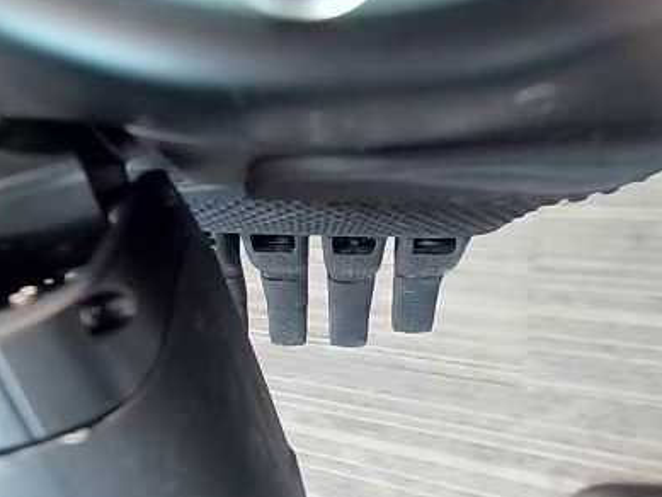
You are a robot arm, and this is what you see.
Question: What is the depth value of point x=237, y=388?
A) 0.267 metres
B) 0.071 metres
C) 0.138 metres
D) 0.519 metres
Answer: B)

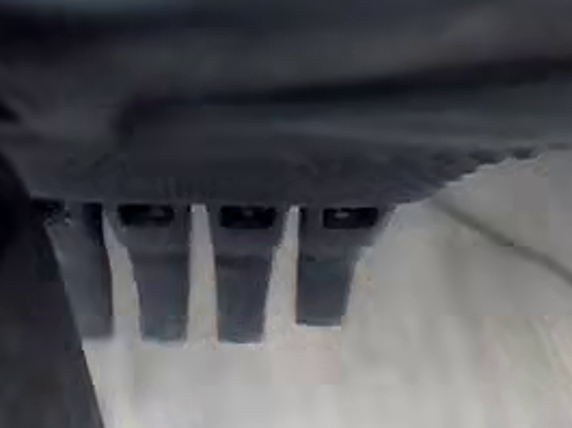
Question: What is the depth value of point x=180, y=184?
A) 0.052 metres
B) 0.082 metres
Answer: B)

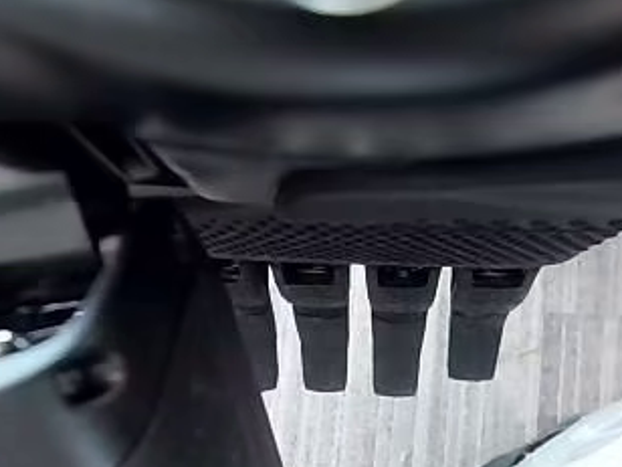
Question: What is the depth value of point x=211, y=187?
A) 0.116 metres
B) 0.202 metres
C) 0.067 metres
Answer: C)

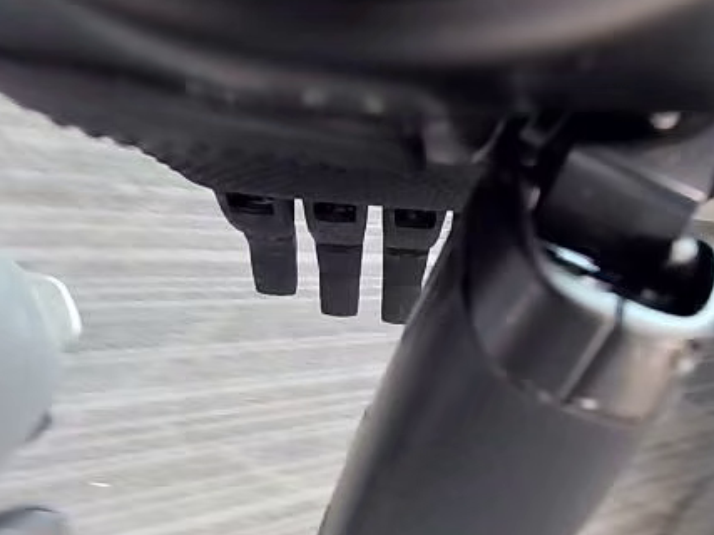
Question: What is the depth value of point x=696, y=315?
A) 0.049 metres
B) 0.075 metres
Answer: A)

